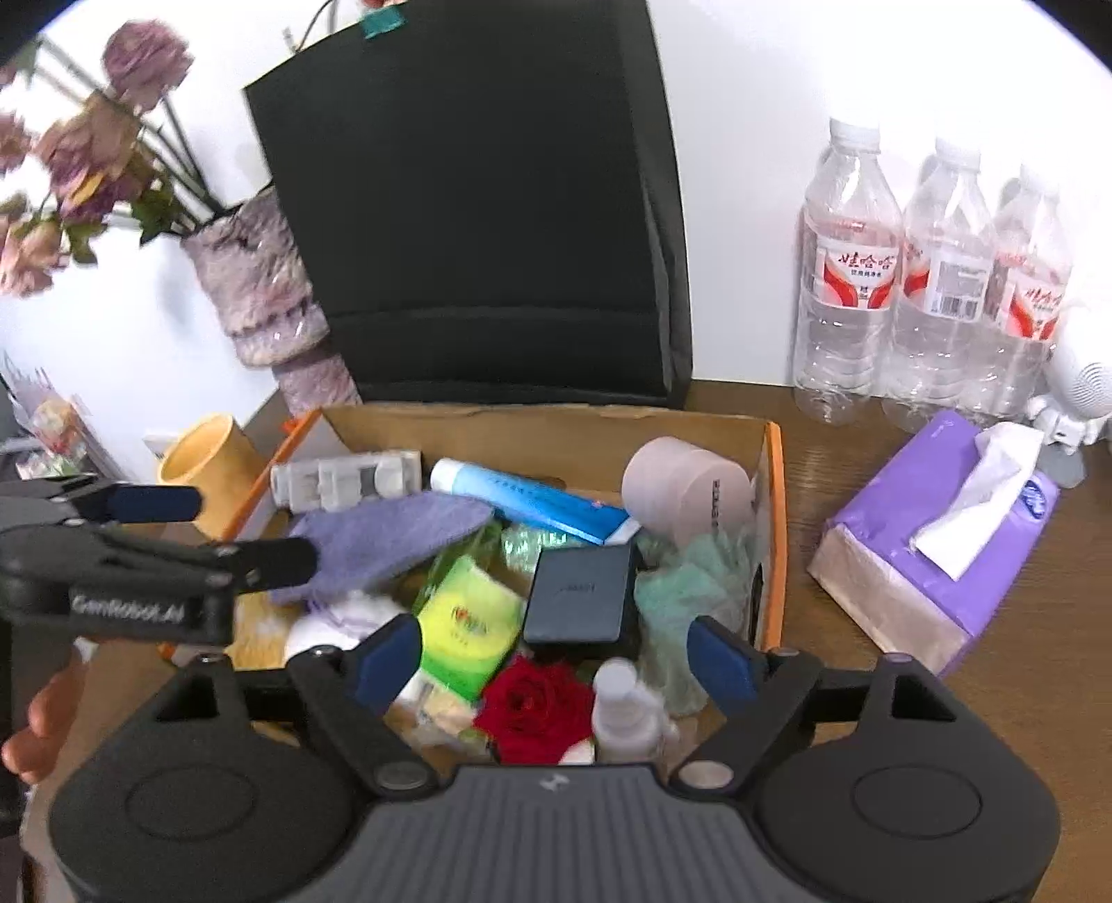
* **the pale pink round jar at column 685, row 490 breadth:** 7.2 centimetres.
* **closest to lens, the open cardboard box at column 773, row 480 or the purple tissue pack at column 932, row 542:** The purple tissue pack.
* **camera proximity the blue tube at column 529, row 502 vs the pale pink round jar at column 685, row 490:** The pale pink round jar.
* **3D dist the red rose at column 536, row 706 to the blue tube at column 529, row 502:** 12.8 centimetres.
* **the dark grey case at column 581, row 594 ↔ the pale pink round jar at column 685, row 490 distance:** 7.3 centimetres.
